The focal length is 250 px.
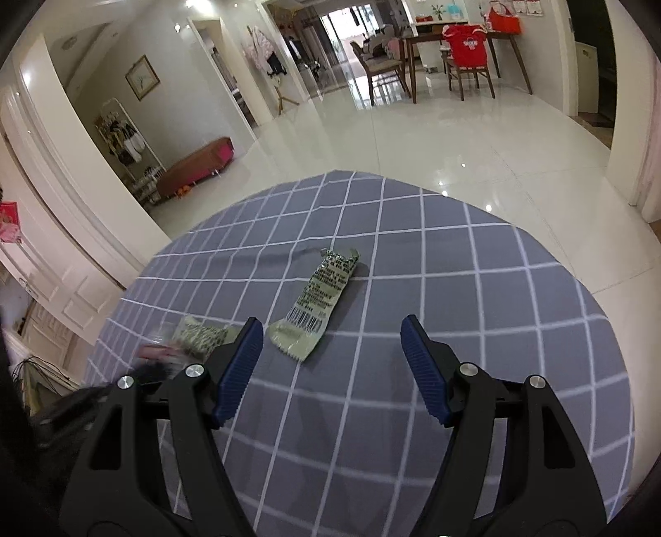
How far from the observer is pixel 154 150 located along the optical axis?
8.829 ft

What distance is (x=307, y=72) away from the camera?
361.9cm

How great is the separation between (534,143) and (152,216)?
429.4 centimetres

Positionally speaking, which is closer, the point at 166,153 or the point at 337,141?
the point at 337,141

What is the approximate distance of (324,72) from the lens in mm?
3838

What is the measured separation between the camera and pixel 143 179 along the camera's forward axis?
109.11 inches

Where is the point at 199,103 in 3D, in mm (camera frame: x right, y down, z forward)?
(-1565, -1797, 2328)

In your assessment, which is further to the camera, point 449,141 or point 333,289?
point 449,141

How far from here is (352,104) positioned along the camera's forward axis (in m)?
2.753

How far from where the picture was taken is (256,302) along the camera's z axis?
187 mm

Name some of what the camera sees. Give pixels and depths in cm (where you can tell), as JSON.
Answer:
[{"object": "printed green wrapper", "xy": [322, 298], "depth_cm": 16.3}, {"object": "cloth", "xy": [495, 330]}, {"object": "brown bench", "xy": [198, 161], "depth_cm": 260.2}]

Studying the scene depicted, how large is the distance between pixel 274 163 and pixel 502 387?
242.8cm

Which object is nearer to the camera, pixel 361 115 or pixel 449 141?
pixel 449 141

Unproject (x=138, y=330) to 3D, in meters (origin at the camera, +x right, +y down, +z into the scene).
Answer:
(-0.218, 0.085, 0.217)

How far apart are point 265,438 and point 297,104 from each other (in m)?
4.510

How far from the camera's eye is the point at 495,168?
46.55 inches

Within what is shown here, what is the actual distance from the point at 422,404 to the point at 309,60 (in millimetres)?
5067

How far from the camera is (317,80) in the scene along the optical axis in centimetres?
381.7
